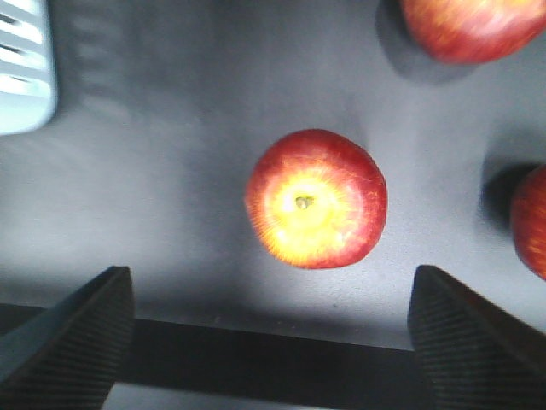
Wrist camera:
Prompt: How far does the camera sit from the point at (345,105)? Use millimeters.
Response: 270 mm

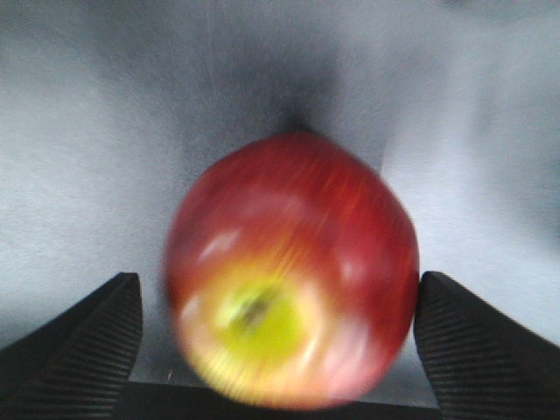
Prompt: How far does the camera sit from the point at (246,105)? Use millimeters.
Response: 165 mm

